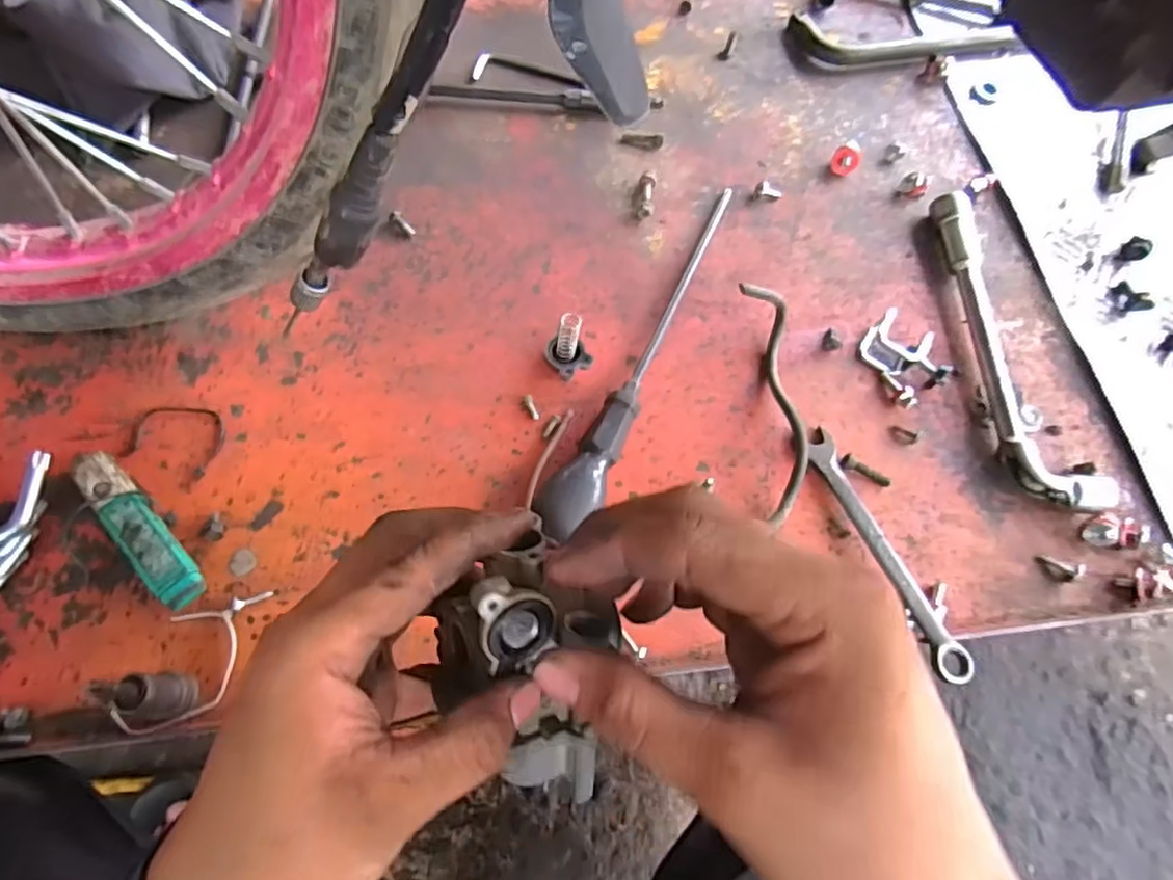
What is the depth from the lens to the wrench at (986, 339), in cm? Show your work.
Edges: (932, 202), (1091, 513)
Real span parallel to the image plane ≈ 23.0 cm
Span in the image = √((1091 - 932)² + (513 - 202)²) = 349 px
Focal length ≈ 660 px
Distance = focal length · real span / span in the image = 660 · 23.0 / 349 = 43.5 cm
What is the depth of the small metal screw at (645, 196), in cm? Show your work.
Edges: (647, 171), (641, 220)
Real span parallel to the image plane ≈ 3.6 cm
Span in the image = √((647 - 641)² + (220 - 171)²) = 49 px
Distance = focal length · real span / span in the image = 660 · 3.6 / 49 = 48.5 cm
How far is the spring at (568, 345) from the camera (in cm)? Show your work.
Edges: (568, 312), (568, 379)
Real span parallel to the image plane ≈ 4.1 cm
Span in the image = 379 - 312 = 67 px
Distance = focal length · real span / span in the image = 660 · 4.1 / 67 = 40.4 cm
